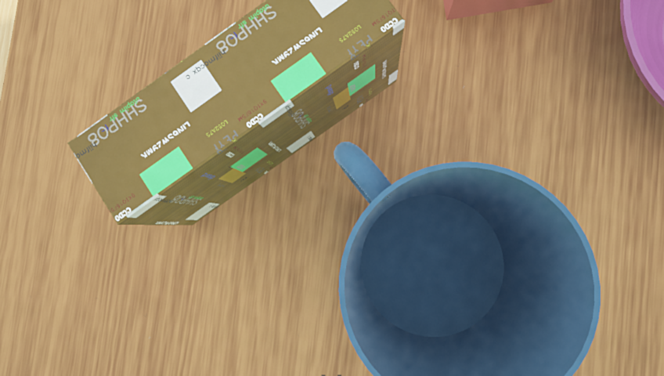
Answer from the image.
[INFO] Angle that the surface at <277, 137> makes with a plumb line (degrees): 0
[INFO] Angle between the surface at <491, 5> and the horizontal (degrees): 90
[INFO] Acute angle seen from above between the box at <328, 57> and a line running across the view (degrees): 35
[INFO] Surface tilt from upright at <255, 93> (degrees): 90
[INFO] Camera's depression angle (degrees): 83
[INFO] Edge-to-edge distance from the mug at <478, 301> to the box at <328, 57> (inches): 0.9
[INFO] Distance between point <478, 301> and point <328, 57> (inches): 5.7
